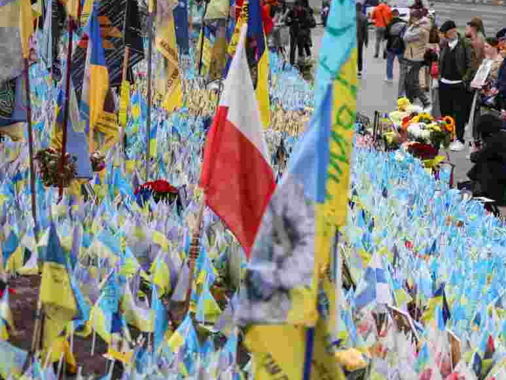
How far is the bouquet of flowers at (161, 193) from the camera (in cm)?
689.1
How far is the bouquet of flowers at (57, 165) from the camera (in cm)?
648.8
